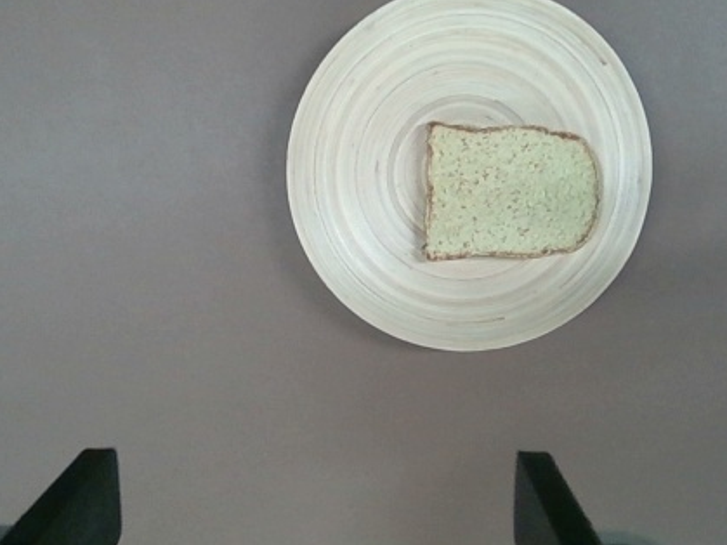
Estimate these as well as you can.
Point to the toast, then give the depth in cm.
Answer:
(510, 191), 56.1 cm
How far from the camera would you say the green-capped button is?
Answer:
Not in frame.
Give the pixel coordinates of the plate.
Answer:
(372, 160)
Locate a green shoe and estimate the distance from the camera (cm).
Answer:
Not in this picture.
